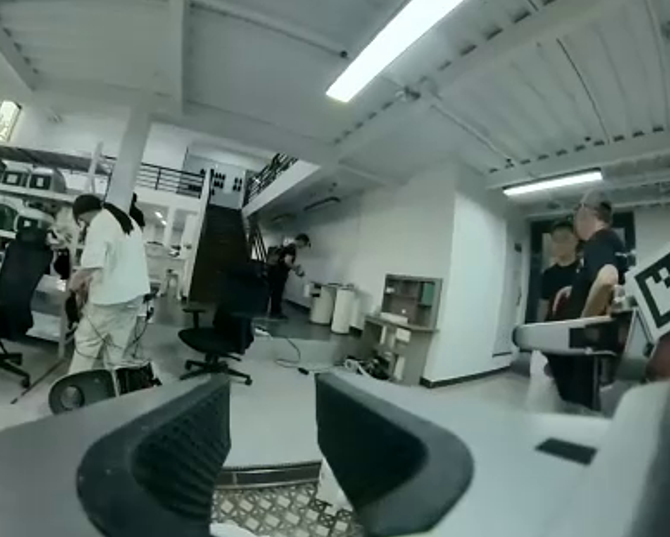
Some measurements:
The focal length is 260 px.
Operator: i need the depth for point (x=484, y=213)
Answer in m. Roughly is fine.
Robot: 3.7m
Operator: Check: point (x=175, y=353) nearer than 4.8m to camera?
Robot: yes
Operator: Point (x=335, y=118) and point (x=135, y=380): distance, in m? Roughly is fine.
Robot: 3.2m
